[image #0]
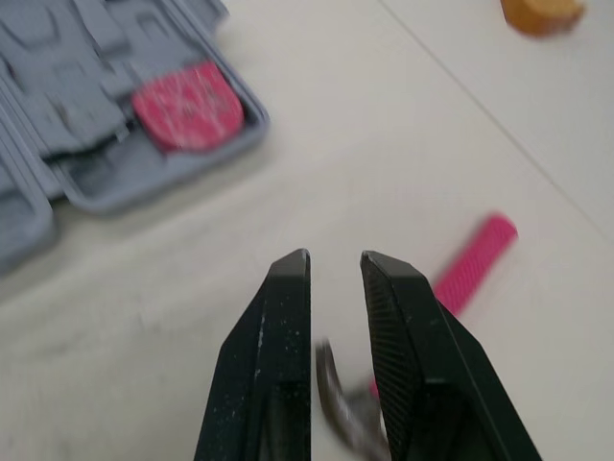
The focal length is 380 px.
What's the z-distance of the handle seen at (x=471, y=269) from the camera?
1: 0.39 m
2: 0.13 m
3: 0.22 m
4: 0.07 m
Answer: 3
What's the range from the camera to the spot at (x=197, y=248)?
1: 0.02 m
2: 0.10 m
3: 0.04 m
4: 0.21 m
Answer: 4
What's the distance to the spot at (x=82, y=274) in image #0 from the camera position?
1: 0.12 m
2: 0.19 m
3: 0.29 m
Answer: 2
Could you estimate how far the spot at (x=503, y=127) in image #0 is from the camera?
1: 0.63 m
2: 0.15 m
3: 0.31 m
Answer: 3
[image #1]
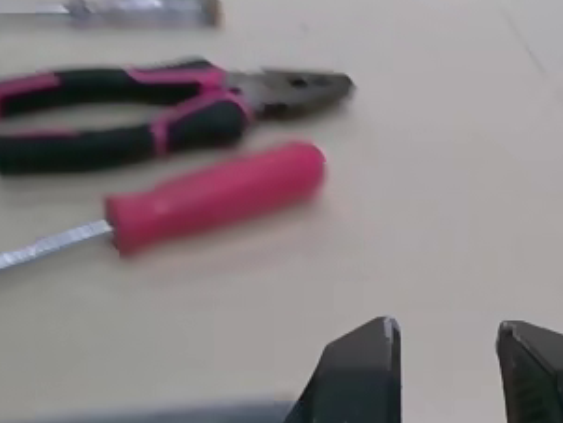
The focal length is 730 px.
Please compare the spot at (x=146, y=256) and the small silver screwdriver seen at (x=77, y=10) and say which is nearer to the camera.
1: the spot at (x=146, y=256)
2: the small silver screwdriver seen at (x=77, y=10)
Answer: 1
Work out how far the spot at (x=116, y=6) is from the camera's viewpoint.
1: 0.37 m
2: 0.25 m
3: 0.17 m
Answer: 1
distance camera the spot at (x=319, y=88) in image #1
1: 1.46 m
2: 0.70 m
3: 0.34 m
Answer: 3
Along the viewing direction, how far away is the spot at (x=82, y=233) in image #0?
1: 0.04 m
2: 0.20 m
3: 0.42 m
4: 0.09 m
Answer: 2
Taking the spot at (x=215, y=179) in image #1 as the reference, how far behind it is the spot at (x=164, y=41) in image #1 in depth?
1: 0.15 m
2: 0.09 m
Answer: 2
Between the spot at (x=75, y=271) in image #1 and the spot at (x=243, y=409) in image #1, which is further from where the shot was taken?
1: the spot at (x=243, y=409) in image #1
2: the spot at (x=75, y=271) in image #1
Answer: 2
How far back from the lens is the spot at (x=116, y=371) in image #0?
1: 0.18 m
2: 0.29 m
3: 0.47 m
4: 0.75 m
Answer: 1
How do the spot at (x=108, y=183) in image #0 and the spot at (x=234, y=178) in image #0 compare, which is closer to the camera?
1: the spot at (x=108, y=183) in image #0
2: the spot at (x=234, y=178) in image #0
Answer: 1
